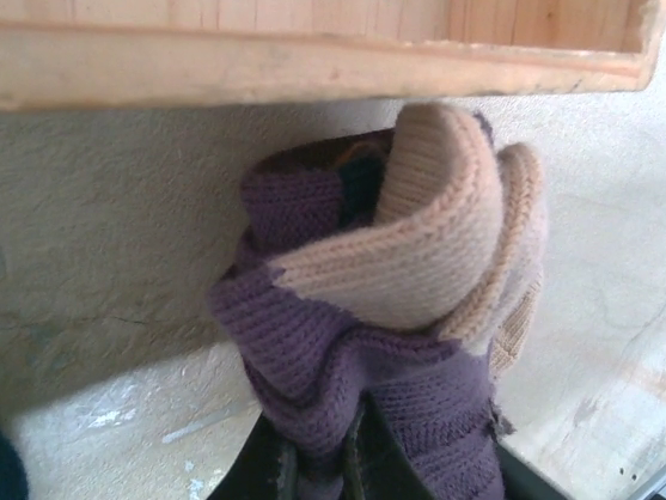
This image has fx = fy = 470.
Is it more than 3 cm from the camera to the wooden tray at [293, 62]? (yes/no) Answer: yes
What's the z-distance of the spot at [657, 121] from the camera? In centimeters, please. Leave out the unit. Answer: 19.7
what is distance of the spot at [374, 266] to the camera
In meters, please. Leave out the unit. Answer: 0.064
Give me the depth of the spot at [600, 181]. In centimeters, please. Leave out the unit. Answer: 18.6
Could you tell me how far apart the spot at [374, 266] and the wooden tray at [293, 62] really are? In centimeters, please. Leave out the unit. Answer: 3.0
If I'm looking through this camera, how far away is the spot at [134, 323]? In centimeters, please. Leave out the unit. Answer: 9.4
